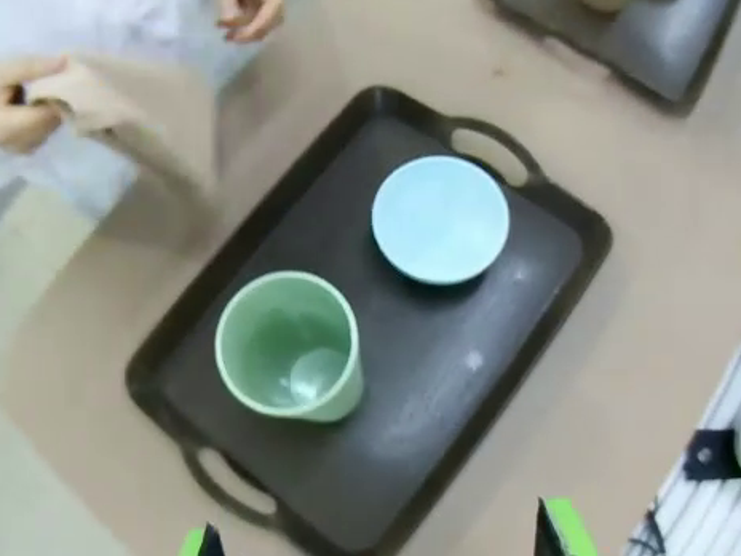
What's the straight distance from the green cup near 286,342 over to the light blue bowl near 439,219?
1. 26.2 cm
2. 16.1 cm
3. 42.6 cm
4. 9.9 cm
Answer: 2
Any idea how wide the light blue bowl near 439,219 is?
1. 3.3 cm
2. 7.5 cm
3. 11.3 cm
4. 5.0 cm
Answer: 3
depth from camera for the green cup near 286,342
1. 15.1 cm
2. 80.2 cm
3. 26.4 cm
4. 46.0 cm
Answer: 4
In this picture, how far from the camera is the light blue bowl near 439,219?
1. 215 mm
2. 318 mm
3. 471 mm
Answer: 3
